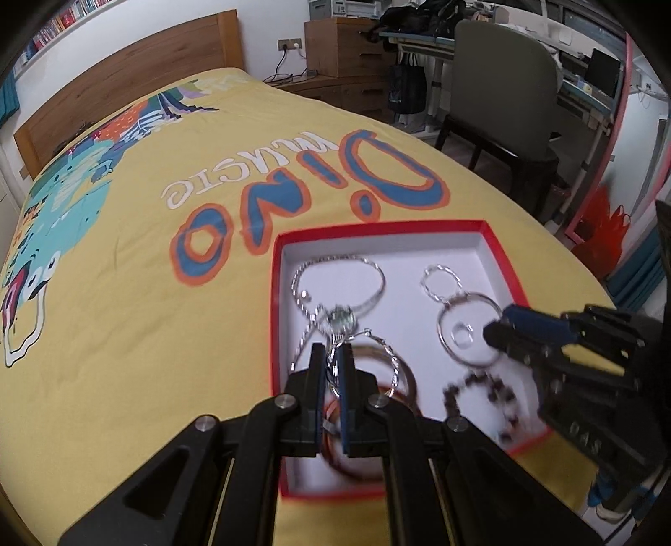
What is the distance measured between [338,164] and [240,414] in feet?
1.043

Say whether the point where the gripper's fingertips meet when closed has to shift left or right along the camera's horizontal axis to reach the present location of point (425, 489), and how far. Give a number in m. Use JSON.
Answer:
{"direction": "right", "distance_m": 0.022}

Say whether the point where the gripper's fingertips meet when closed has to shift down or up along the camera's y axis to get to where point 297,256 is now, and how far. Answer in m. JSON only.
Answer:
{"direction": "up", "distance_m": 0.059}

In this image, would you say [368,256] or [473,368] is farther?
[368,256]

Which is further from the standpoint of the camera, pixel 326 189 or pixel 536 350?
pixel 326 189

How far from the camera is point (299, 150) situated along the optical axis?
36.2cm

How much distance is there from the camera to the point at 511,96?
48.1 centimetres

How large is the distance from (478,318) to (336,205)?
183mm

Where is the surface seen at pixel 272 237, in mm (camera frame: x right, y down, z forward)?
(-61, -46, 257)

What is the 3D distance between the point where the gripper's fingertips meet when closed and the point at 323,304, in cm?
8.5

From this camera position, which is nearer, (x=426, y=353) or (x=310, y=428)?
(x=310, y=428)

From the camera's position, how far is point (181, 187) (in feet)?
1.084

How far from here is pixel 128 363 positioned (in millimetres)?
177

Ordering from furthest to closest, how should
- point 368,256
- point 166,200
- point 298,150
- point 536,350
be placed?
point 298,150 > point 166,200 > point 368,256 > point 536,350

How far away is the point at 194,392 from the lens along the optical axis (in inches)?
6.68

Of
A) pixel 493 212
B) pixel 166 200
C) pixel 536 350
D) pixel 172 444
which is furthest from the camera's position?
pixel 166 200

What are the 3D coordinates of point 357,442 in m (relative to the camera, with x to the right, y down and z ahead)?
(0.008, 0.047, 0.065)

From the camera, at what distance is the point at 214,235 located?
0.262m

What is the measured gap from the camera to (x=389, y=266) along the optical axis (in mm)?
234

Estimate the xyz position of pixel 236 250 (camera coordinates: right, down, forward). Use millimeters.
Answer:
(-97, -33, 249)

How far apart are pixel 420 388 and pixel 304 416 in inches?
5.04

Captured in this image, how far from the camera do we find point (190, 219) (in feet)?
0.918

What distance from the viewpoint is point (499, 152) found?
0.646 metres

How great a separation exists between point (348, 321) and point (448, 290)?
0.097 metres

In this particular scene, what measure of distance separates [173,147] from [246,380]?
1.854 ft

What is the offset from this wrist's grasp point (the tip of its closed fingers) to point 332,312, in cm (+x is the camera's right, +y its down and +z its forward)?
(0.0, -1.1, 7.8)

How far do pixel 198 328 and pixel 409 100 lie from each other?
161.7 cm
